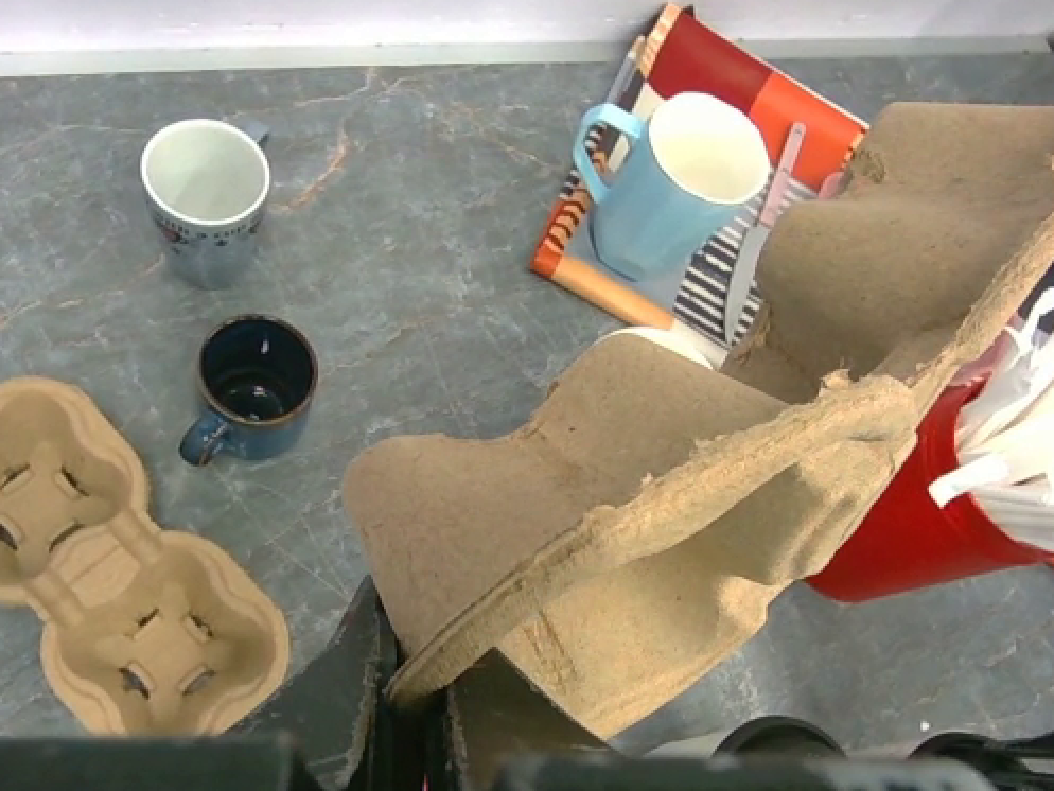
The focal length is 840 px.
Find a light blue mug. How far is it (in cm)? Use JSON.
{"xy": [696, 164], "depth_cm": 54.1}
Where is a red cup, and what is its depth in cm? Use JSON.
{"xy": [908, 546], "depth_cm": 48.3}
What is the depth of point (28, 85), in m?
0.542
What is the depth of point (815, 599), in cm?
57.1
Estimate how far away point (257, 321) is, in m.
0.447
